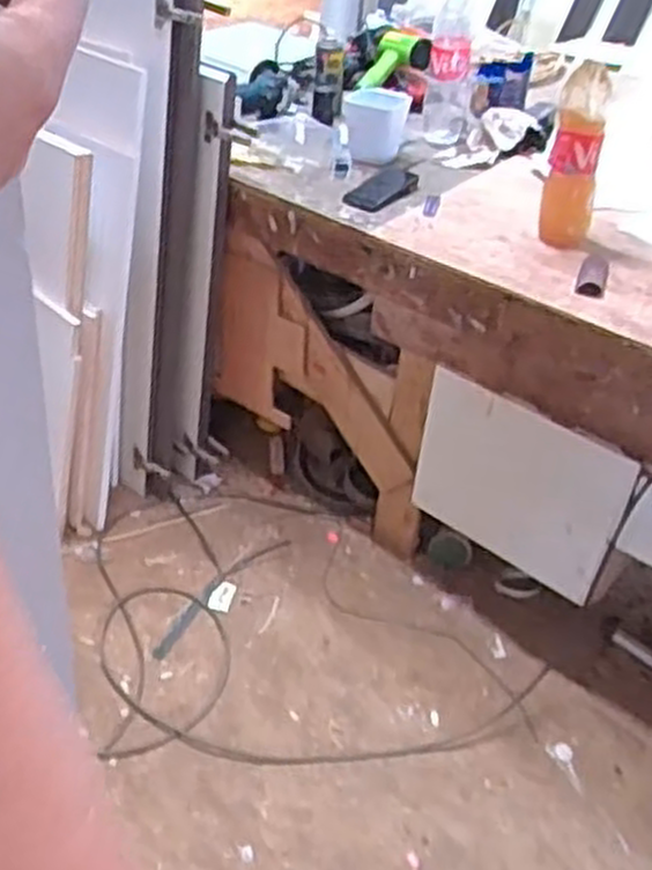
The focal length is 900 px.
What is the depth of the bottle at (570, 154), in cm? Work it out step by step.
Endpoints: (590, 60), (559, 249)
Physical size ≈ 32.7 cm
Size in the image = √((590 - 559)² + (249 - 60)²) = 192 px
Depth = focal length × physical size / size in the image = 900 × 32.7 / 192 = 153.3 cm
